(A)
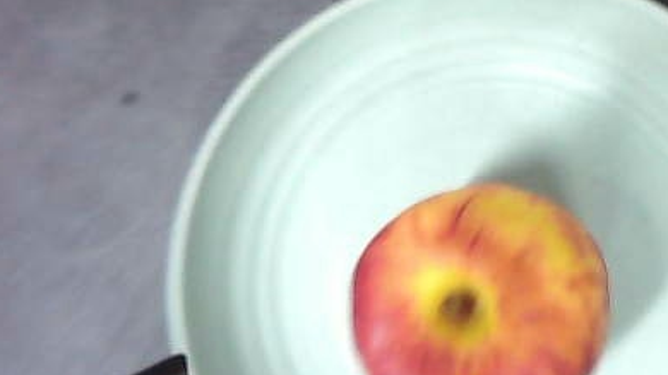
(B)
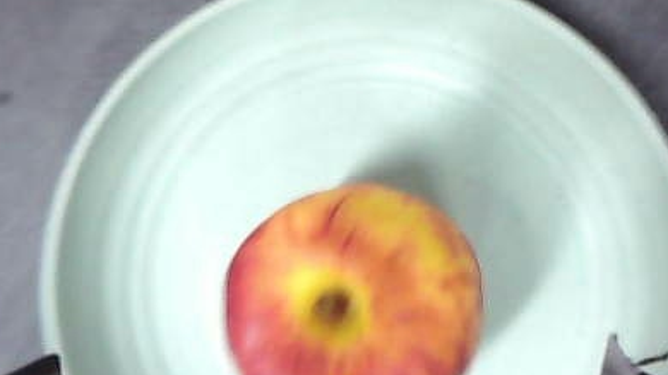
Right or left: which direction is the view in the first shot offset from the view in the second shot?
left
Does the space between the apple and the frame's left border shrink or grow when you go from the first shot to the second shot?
shrink
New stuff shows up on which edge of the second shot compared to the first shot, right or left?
right
